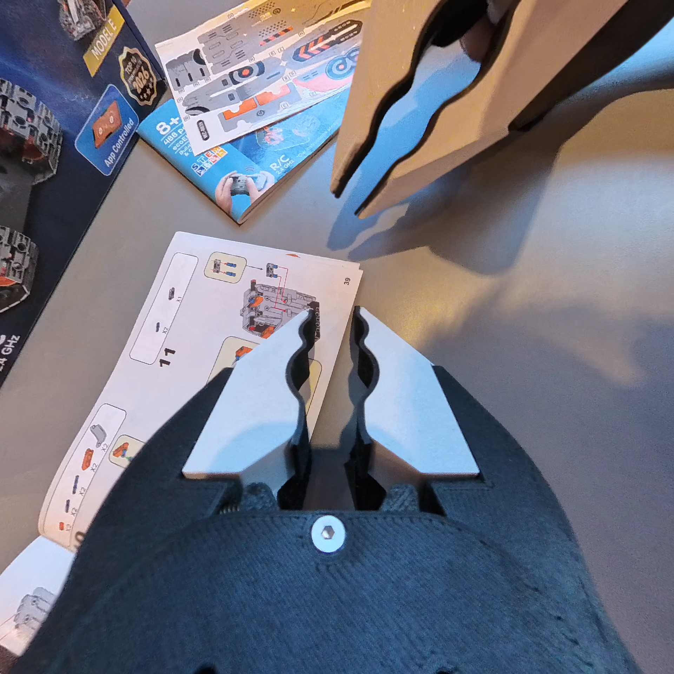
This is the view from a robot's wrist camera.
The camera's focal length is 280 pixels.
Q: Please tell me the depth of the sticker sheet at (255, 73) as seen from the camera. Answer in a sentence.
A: From the lens, the sticker sheet at (255, 73) is about 8.3 inches away.
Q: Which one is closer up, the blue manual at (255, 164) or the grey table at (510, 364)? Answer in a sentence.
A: Checking the blue manual at (255, 164) against the grey table at (510, 364), the one with less depth is the grey table.
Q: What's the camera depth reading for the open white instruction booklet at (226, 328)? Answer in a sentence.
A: The camera sees the open white instruction booklet at (226, 328) at a depth of 6.4 inches.
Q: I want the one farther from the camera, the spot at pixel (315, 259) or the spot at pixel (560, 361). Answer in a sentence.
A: Between the spot at pixel (315, 259) and the spot at pixel (560, 361), the one lying at greater depth is the spot at pixel (315, 259).
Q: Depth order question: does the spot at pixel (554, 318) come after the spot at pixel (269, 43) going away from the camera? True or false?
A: False
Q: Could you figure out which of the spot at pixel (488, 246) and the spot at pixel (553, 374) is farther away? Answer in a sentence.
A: From the camera's viewpoint, the farther of the spot at pixel (488, 246) and the spot at pixel (553, 374) is the spot at pixel (488, 246).
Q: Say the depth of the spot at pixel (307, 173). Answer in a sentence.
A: Seen from the camera, the spot at pixel (307, 173) lies at a depth of 7.2 inches.
